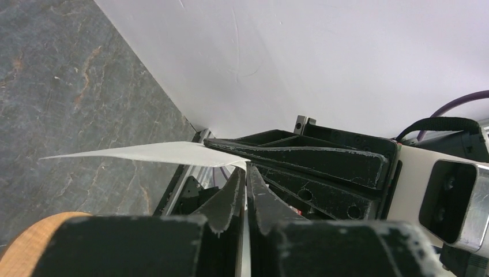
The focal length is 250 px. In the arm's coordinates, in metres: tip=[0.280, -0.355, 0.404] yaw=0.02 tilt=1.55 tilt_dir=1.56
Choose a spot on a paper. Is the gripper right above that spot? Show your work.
Paper: at (211, 158)
Going straight down, the gripper lands at: (41, 237)
Error right in the image ~ -0.004 m
Error up in the image ~ 0.015 m
Image right, in the arm's axes = (cos(yaw), sin(yaw)) = (cos(0.02), sin(0.02)) = (1.000, 0.020)
Image up, in the arm's axes = (-sin(yaw), cos(yaw)) = (-0.020, 1.000)
Move = error right * image right + error up * image up = -0.004 * (1.000, 0.020) + 0.015 * (-0.020, 1.000) = (-0.004, 0.015) m
Target = tip + move = (0.280, -0.355) + (-0.004, 0.015) = (0.276, -0.340) m
Length of the move = sqrt((-0.004)**2 + 0.015**2) = 0.016 m
Lined up (within 0.02 m)? 0.016 < 0.02, so yes
